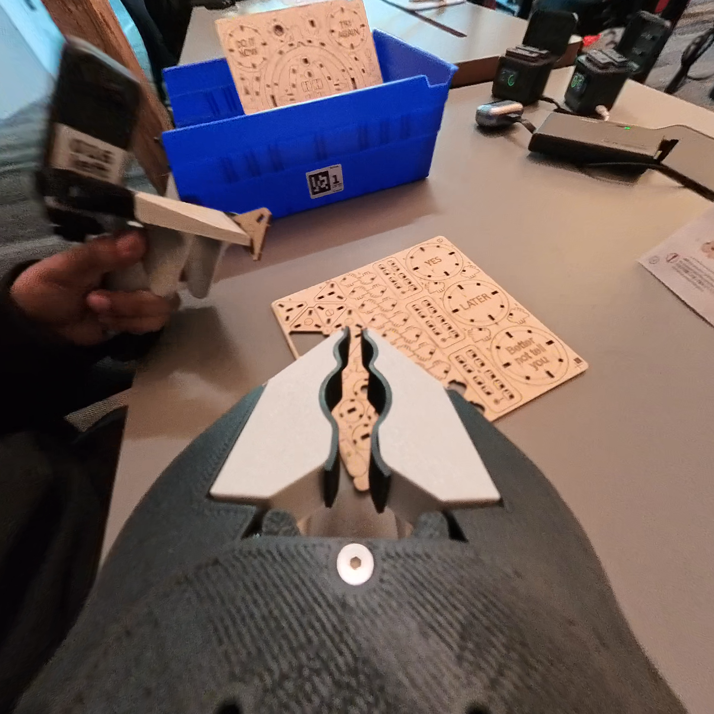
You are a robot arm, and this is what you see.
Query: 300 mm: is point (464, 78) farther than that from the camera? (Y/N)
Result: Y
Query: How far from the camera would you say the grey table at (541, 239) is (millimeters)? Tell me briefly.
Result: 298 mm or so.
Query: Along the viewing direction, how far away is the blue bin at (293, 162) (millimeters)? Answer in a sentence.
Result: I'd estimate 304 mm.
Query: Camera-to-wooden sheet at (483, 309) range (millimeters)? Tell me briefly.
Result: 252 mm or so.
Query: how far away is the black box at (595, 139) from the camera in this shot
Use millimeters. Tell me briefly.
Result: Roughly 346 mm from the viewpoint.
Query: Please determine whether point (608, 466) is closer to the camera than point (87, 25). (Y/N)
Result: Y
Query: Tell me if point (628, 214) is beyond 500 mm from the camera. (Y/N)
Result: N
